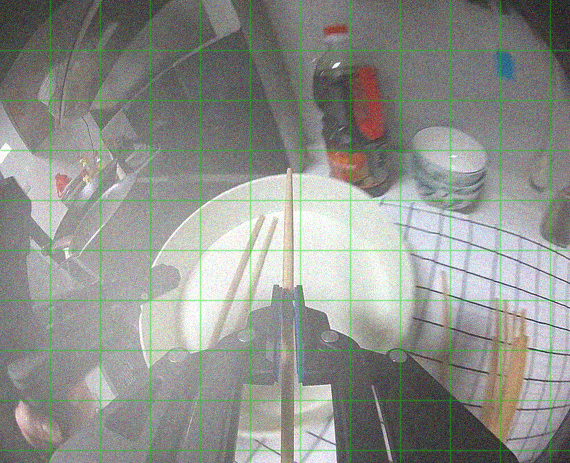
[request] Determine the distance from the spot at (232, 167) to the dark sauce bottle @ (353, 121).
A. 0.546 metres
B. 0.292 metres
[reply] B.
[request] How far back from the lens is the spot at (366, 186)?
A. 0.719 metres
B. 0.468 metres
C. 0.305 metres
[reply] C.
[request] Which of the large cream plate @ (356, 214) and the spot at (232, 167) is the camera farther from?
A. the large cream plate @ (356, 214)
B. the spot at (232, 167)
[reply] B.
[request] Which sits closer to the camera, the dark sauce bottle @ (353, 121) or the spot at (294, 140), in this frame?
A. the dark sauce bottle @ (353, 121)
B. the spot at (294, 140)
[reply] A.
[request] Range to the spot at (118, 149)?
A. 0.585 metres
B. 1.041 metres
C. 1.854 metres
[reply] A.
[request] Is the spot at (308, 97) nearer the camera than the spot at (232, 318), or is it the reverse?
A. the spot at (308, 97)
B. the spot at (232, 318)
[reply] B.
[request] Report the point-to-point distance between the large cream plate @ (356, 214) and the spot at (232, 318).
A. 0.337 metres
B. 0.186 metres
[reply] B.
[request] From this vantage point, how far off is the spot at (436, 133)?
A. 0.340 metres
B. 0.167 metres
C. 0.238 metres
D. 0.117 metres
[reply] C.
